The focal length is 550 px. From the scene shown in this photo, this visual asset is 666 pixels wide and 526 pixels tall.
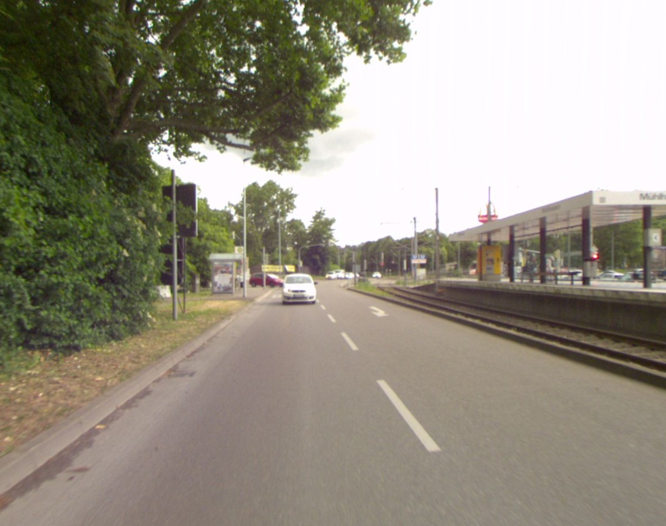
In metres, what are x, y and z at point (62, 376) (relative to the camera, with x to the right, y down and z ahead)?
(-4.09, 1.70, 7.87)

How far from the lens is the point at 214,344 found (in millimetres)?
12883

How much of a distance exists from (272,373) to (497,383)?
3.54 metres

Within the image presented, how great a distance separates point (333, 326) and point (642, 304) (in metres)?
7.82

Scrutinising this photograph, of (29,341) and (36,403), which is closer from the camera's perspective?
(36,403)

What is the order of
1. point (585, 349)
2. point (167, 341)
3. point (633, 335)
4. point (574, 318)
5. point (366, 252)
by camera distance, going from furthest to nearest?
1. point (366, 252)
2. point (574, 318)
3. point (633, 335)
4. point (167, 341)
5. point (585, 349)

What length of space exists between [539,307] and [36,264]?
17.5 meters

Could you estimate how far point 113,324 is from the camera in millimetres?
10690

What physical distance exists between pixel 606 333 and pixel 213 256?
103ft

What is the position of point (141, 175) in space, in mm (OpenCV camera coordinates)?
(-4596, -2058, 12774)

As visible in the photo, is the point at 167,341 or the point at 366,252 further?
the point at 366,252

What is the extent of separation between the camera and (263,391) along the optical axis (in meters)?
7.69

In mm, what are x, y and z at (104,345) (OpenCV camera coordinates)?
(-4522, 1637, 10396)

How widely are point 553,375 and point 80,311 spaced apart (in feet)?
24.6

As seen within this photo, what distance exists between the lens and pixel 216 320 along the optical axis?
17.4 meters

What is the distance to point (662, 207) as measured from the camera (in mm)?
16052

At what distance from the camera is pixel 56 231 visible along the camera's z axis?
8462 mm

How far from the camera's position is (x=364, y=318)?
735 inches

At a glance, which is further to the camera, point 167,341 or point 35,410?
point 167,341

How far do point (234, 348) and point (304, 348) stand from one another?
5.11ft

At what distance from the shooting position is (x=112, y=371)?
8366 millimetres

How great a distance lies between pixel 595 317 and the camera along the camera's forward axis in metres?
16.5

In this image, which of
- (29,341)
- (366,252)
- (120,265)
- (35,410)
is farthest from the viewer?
(366,252)
